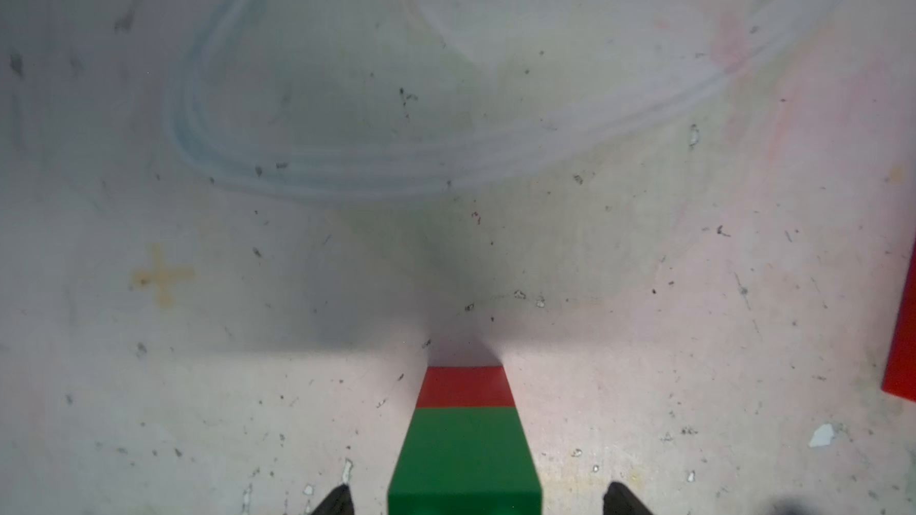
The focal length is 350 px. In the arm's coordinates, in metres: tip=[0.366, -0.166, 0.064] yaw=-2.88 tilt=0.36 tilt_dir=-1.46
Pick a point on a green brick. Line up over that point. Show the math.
Green brick: pixel (465, 471)
Going straight down, the gripper lands at: (478, 489)
Gap right in the image: about -0.003 m
Gap up in the image: about 0.015 m
Image right, in the arm's axes = (cos(yaw), sin(yaw)) = (cos(-2.88), sin(-2.88)) = (-0.966, -0.259)
Image up, in the arm's axes = (-sin(yaw), cos(yaw)) = (0.259, -0.966)
Move = gap right * image right + gap up * image up = -0.003 * (-0.966, -0.259) + 0.015 * (0.259, -0.966) = (0.007, -0.014) m
Goal = tip + move = (0.366, -0.166) + (0.007, -0.014) = (0.373, -0.180) m
Length of the move = sqrt(0.007^2 + (-0.014)^2) = 0.016 m
Lined up before moving (within 0.02 m)? 0.016 < 0.02, so yes
